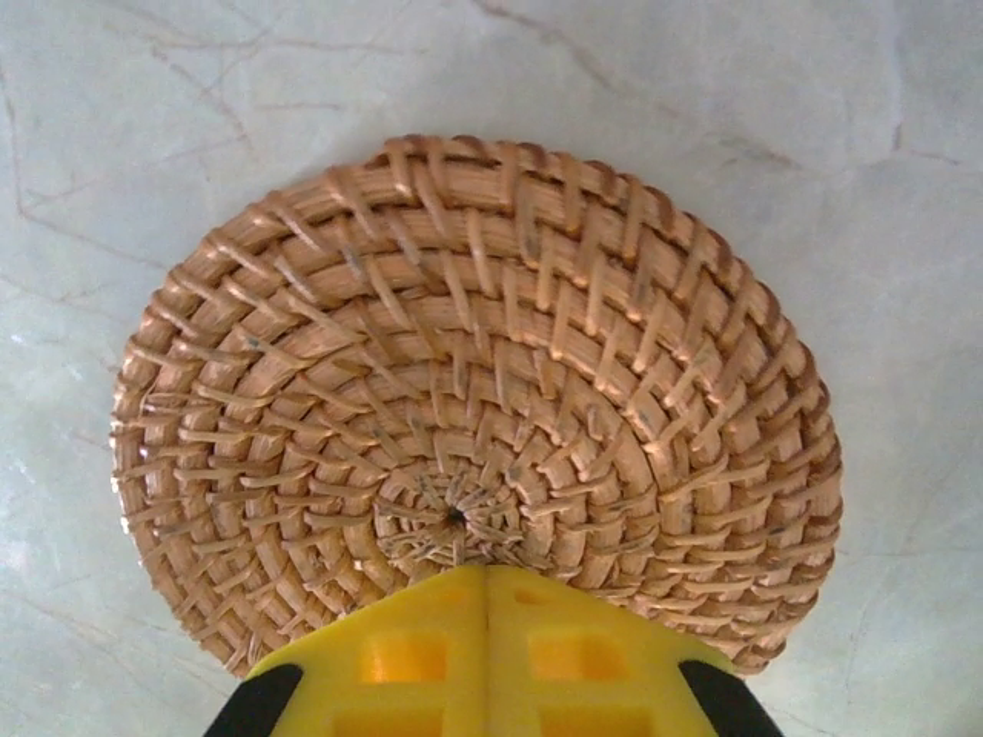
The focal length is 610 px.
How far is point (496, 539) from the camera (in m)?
0.09
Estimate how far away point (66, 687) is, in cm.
11.7
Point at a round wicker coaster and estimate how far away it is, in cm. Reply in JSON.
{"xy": [476, 461], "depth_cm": 8.5}
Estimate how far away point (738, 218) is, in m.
0.07
